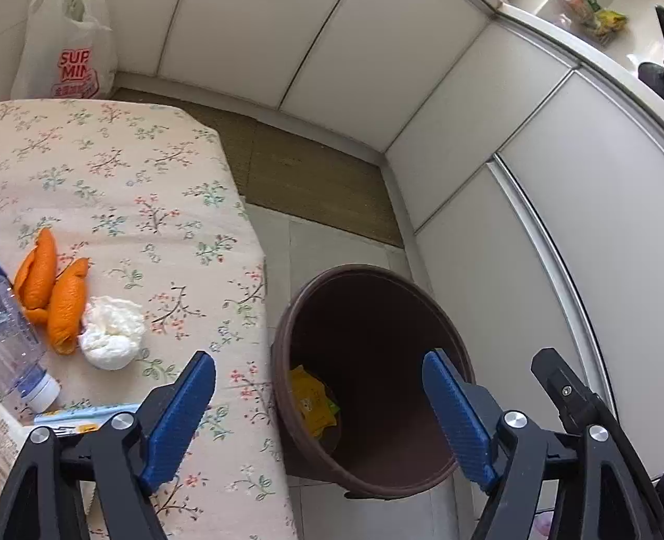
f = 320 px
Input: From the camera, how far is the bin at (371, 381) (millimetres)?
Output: The camera is 502 mm from the bin at (371, 381).
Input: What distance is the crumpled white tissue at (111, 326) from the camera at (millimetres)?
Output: Close to 202 mm.
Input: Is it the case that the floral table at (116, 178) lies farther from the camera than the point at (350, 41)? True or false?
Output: false
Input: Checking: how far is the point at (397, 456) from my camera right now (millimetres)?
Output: 375 mm.
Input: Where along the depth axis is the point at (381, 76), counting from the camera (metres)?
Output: Around 0.839 m.
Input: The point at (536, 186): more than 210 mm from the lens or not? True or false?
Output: true
